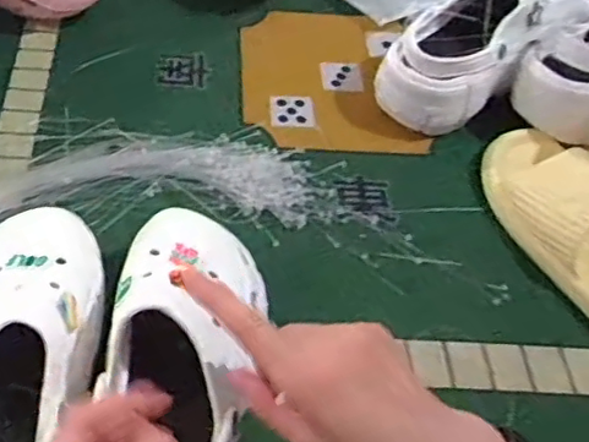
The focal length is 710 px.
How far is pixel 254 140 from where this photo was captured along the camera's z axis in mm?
673

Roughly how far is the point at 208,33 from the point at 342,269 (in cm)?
31.8

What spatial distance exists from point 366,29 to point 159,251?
1.426 feet

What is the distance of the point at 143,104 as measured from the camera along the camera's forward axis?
0.72 m

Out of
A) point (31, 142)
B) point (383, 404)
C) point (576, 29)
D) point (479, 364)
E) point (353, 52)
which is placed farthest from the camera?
point (353, 52)

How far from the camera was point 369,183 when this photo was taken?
69.3 centimetres

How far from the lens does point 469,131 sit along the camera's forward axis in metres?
0.76

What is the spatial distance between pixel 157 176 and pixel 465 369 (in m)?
0.30

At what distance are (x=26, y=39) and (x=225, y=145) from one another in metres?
0.27

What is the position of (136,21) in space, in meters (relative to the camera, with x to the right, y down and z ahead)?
(-0.177, -0.225, 0.775)

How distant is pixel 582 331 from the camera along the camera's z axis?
62.6cm

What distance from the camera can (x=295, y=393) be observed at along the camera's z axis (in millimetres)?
370

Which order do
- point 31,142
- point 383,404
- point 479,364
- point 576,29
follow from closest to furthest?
1. point 383,404
2. point 479,364
3. point 31,142
4. point 576,29

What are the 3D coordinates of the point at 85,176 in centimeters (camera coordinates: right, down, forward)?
(-19.2, -4.0, 63.0)

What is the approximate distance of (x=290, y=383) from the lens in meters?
0.37

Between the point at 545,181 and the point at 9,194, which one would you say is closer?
the point at 9,194

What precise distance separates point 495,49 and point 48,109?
1.443 feet

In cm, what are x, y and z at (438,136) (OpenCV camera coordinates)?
(14.4, -8.7, 75.2)

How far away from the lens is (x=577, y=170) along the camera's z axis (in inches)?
26.77

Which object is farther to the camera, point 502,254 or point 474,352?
point 502,254

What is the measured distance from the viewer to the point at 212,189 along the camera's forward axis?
635mm

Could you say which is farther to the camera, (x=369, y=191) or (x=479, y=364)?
(x=369, y=191)

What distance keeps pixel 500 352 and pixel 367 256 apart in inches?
4.99
